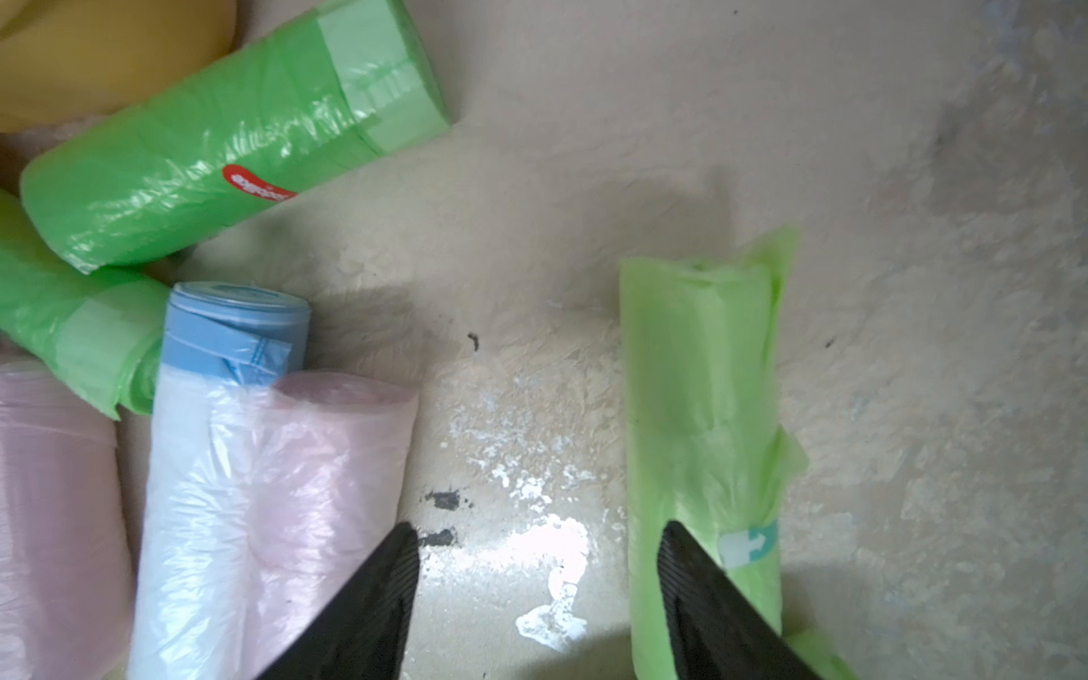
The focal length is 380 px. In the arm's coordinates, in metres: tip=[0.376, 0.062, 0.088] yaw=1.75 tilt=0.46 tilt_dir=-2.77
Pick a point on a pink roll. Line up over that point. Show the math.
Pink roll: pixel (338, 421)
Spot straight below the gripper: (554, 461)
Offset right in the picture ~ -0.069 m
Offset up in the picture ~ 0.025 m
Picture right, in the arm's axes = (cos(yaw), sin(yaw)) = (cos(1.75), sin(1.75)) = (-0.178, 0.984)
Picture up, in the arm's axes = (-sin(yaw), cos(yaw)) = (-0.984, -0.178)
Move = offset right * picture right + offset up * picture up = -0.069 * (-0.178, 0.984) + 0.025 * (-0.984, -0.178) = (-0.012, -0.072) m
Target = tip + move = (0.376, 0.062) + (-0.012, -0.072) = (0.364, -0.010) m
Length of the move = sqrt((-0.012)**2 + (-0.072)**2) = 0.073 m
Lined up before the move (within 0.02 m)? 0.073 >= 0.02, so no
